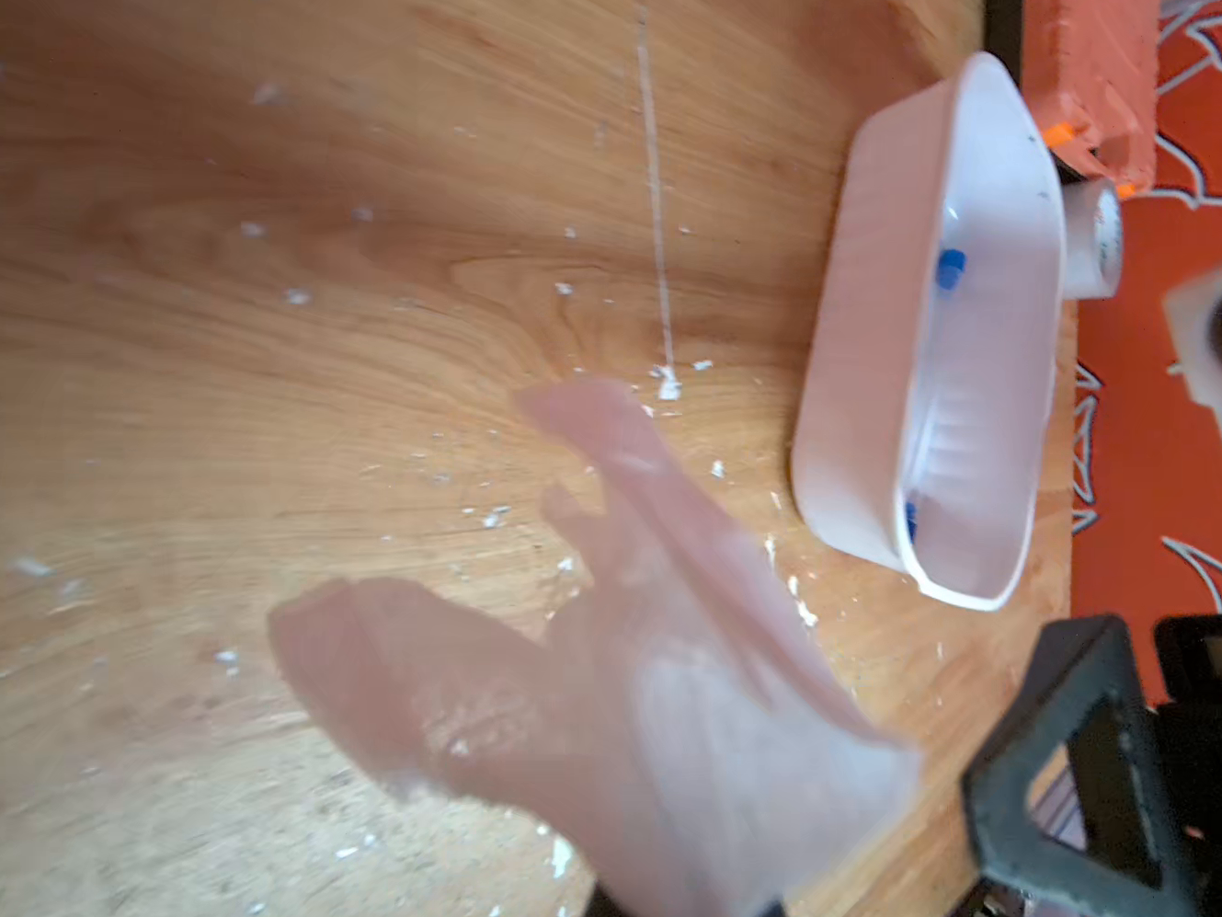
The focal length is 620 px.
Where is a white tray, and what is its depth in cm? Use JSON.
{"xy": [949, 405], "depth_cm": 39.4}
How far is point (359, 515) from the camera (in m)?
0.171
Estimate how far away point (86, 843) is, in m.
0.135
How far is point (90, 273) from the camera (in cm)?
13.3
